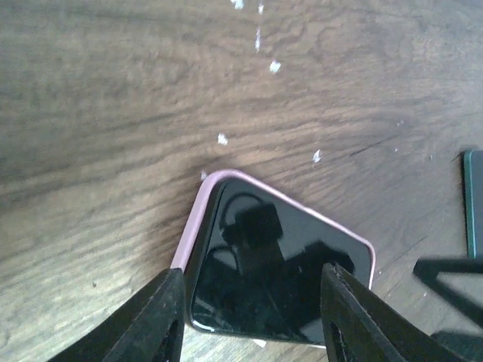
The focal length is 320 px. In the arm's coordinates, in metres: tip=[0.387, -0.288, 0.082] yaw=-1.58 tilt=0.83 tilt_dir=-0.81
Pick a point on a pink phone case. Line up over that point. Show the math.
Pink phone case: pixel (186, 244)
Where the gripper would land: (163, 257)
Offset right in the image ~ 0.006 m
Offset up in the image ~ 0.006 m
Image right, in the arm's axes = (cos(yaw), sin(yaw)) = (cos(-1.58), sin(-1.58)) = (-0.009, -1.000)
Image up, in the arm's axes = (-sin(yaw), cos(yaw)) = (1.000, -0.009)
Move = offset right * image right + offset up * image up = 0.006 * (-0.009, -1.000) + 0.006 * (1.000, -0.009) = (0.006, -0.006) m
Goal = tip + move = (0.387, -0.288) + (0.006, -0.006) = (0.393, -0.294) m
Distance to move = sqrt(0.006**2 + (-0.006)**2) = 0.008 m
Lined up to begin with (within 0.02 m)? 0.008 < 0.02, so yes
